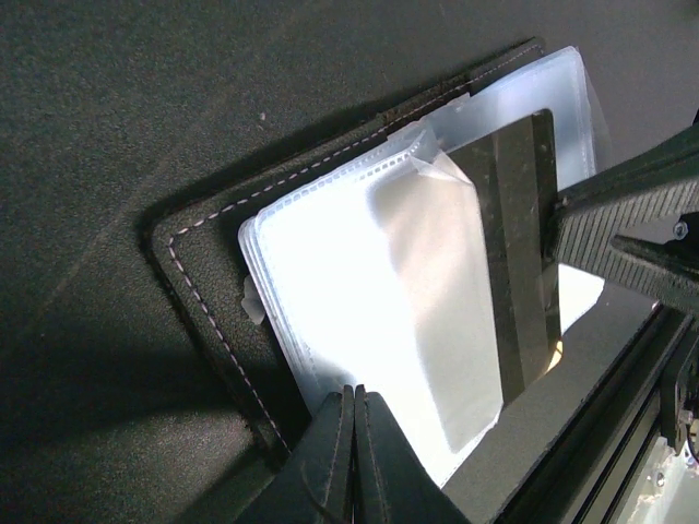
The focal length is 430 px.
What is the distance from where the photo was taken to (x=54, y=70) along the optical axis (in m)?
0.063

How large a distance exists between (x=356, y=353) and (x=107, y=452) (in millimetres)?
49

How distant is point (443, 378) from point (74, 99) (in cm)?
9.7

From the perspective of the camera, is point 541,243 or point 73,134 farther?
point 541,243

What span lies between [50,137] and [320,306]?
5.3 cm

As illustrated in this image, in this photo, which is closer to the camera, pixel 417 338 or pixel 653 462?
pixel 417 338

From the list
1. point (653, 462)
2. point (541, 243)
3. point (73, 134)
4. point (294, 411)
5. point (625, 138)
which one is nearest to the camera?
point (73, 134)

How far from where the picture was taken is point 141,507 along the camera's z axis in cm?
7.5

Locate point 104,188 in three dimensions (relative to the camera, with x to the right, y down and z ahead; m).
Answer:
(-0.040, -0.012, 0.068)

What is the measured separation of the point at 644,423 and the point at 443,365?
0.852ft

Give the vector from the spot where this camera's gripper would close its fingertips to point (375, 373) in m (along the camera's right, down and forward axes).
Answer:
(0.005, -0.008, 0.002)

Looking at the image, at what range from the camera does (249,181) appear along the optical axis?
84mm

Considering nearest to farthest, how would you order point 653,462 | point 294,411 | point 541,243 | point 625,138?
point 294,411 → point 541,243 → point 625,138 → point 653,462

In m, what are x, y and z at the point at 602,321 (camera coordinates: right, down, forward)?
(0.132, 0.029, 0.222)

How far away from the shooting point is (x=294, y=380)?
0.091 m

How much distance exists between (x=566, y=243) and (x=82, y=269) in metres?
0.111

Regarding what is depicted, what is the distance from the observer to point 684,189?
101 millimetres

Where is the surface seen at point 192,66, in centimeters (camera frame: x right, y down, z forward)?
(-2.9, -3.6, 7.7)

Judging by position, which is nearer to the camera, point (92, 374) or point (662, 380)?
point (92, 374)

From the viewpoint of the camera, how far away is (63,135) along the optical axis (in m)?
0.065

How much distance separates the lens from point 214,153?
0.264 feet

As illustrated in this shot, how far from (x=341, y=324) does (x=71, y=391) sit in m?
0.048

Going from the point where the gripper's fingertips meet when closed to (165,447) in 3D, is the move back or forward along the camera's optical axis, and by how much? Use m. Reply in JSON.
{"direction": "back", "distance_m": 0.019}

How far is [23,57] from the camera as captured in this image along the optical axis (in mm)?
61

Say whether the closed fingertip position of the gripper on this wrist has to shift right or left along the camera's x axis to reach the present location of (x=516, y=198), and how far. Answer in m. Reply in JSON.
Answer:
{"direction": "right", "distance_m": 0.042}

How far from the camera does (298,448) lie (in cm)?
6.6

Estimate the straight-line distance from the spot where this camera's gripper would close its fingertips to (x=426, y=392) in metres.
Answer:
0.022
